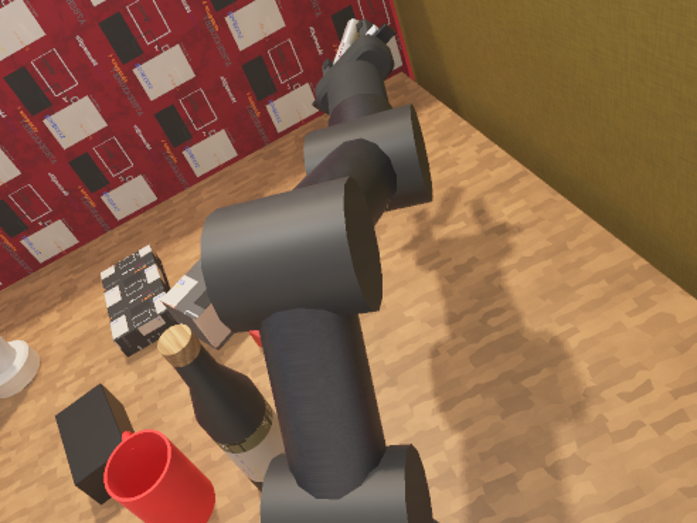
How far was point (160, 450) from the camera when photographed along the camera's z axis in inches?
24.15

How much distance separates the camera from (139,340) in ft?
2.630

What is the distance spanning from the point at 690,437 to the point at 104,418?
1.874 ft

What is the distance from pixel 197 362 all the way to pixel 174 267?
1.539 ft

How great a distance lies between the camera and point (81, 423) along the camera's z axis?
68.0 centimetres

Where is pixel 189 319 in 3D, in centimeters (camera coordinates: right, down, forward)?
(-19.8, 7.2, 74.3)

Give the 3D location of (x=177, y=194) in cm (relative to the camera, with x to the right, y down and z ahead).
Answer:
(-30.1, -11.8, 105.4)

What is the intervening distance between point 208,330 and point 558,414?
0.395 m

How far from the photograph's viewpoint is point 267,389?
70.5 cm

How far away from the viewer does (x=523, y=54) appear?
2.437 feet

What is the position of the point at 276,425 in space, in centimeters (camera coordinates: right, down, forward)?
(-6.6, 15.1, 56.0)

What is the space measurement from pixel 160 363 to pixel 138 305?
0.306 ft

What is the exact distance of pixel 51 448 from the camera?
73.7 cm

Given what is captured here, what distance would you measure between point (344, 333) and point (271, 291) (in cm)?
5.4

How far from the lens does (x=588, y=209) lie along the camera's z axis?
2.598ft

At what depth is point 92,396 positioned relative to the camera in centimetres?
70.5

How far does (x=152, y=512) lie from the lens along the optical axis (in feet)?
1.829
